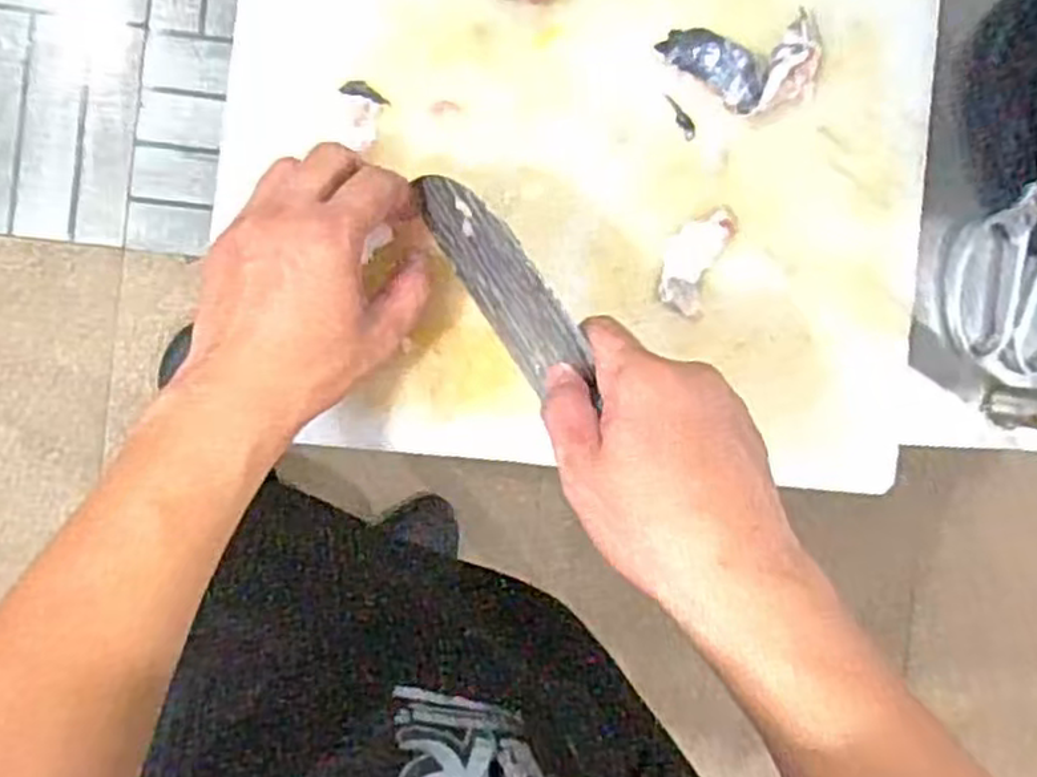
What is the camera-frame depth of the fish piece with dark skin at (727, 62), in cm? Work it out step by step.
Opposite edges: (657, 56), (819, 29)
Actual size across the line of sight ≈ 9.2 cm
Apparent size = √((819 - 657)² + (56 - 29)²) = 164 px
Focal length ≈ 900 px
Distance from the camera = focal length × actual size / apparent size = 900 × 9.2 / 164 = 50.5 cm
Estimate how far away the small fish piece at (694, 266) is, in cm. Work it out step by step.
Opposite edges: (722, 206), (673, 310)
Actual size across the line of sight ≈ 6.4 cm
Apparent size = √((722 - 673)² + (310 - 206)²) = 115 px
Distance from the camera = focal length × actual size / apparent size = 900 × 6.4 / 115 = 50.1 cm
